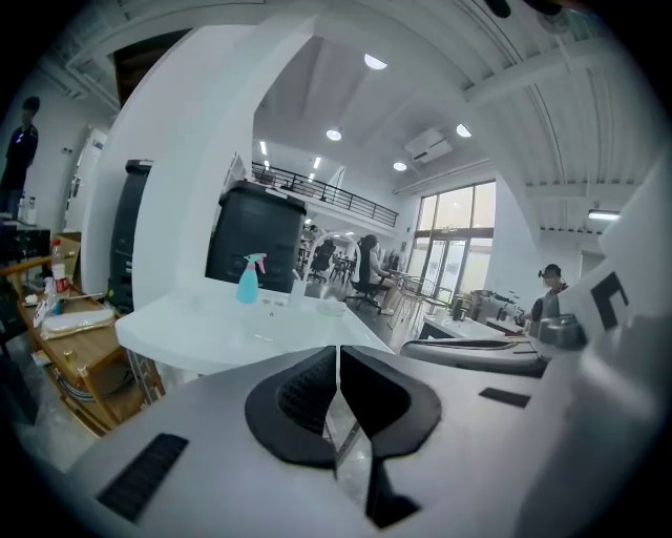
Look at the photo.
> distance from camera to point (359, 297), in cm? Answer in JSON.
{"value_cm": 265}
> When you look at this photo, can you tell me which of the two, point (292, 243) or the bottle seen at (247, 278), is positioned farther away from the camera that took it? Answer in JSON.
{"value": "point (292, 243)"}
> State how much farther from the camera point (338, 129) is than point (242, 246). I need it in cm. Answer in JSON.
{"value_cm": 341}
